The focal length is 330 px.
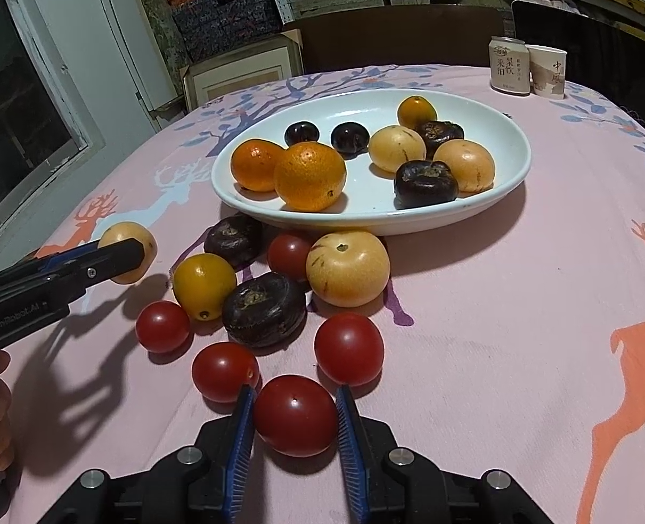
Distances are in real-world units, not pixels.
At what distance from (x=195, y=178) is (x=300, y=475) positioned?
12.83 inches

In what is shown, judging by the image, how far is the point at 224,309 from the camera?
0.527 ft

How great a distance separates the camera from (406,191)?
7.53 inches

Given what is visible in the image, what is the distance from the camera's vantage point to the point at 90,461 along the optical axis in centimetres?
12.1

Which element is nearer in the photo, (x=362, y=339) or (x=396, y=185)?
(x=362, y=339)

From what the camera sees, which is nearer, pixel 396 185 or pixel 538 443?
pixel 538 443

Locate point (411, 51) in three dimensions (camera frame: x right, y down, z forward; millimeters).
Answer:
(364, -849, 1076)

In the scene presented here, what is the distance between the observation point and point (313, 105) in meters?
0.340

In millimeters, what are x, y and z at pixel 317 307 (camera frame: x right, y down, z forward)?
(-3, 24, 173)

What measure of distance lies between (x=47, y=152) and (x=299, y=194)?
1474mm

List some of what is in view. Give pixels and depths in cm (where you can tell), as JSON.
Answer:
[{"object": "yellow fruit", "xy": [204, 285], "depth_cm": 16.4}, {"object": "can", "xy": [509, 73], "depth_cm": 37.3}, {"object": "tan fruit", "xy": [348, 267], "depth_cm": 15.0}, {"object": "paper cup", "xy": [549, 72]}, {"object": "red tomato", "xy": [295, 415], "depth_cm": 9.8}, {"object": "white oval plate", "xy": [401, 223], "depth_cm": 16.1}]

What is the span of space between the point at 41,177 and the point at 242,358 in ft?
4.759

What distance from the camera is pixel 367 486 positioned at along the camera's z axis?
0.206ft

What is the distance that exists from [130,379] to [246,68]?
149.1 cm

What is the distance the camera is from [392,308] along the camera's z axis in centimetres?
16.3

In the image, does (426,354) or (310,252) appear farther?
(310,252)

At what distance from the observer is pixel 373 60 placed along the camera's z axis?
3.786ft

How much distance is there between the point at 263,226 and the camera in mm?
226
